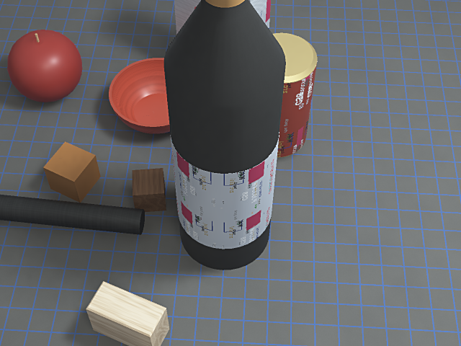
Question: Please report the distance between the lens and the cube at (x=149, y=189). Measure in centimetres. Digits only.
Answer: 69.6

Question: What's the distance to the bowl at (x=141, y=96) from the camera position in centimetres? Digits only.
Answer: 80.1

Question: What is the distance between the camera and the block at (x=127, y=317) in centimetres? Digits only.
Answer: 60.1

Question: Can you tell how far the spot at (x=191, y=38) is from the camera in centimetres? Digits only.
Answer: 48.2

